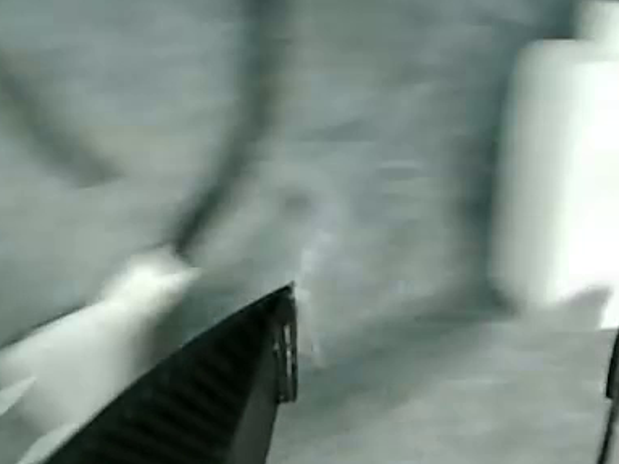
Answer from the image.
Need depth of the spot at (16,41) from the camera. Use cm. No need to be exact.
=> 13 cm
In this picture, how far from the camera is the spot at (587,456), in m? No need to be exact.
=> 0.17 m
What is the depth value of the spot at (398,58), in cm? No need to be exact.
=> 13 cm
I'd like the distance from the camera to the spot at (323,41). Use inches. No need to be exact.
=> 5 in
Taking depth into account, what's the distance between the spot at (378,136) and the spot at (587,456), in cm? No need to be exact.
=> 10 cm
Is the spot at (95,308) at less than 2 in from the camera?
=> no
